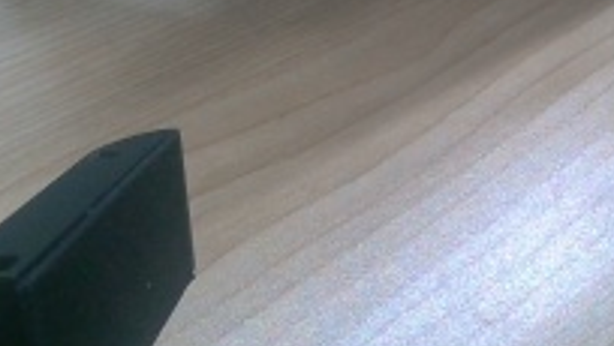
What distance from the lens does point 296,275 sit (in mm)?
95

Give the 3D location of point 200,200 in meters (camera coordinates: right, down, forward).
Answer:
(-0.016, 0.004, 0.106)

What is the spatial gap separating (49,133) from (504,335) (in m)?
0.082

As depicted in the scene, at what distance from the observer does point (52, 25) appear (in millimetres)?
138

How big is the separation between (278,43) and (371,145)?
0.103ft

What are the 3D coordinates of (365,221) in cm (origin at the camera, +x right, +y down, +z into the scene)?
(0.9, 0.7, 9.9)

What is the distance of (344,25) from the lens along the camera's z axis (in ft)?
0.415

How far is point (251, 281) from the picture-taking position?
3.78 inches

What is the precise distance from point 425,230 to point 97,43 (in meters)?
0.076

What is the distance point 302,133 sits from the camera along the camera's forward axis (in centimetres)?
11.1

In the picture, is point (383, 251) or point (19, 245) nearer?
point (19, 245)

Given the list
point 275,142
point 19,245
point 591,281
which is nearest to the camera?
point 19,245

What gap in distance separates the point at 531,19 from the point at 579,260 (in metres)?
0.053

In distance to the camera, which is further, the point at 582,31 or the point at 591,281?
the point at 582,31

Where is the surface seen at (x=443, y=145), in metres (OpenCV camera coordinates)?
(0.023, -0.004, 0.106)

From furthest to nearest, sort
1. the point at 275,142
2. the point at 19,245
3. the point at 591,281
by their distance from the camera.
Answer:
the point at 275,142, the point at 591,281, the point at 19,245

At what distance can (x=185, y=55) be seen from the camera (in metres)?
0.127

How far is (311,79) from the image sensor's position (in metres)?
0.119

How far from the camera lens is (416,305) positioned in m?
0.090

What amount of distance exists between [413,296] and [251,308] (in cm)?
2.2

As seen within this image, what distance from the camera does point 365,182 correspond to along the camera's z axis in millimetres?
103

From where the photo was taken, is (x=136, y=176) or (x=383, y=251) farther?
(x=383, y=251)
